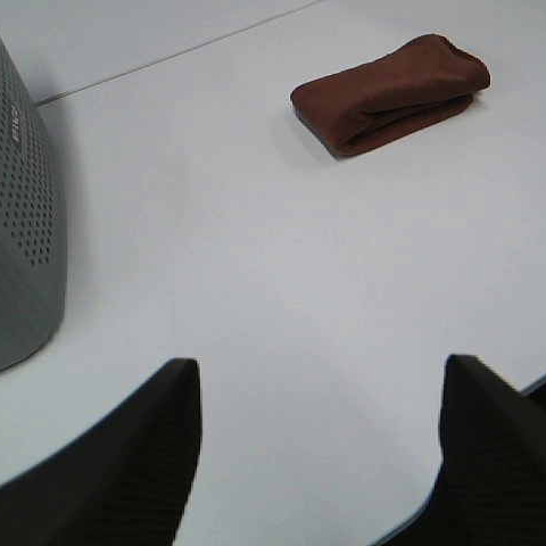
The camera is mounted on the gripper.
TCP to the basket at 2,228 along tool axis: 26 centimeters
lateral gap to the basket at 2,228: Left: 21 centimeters
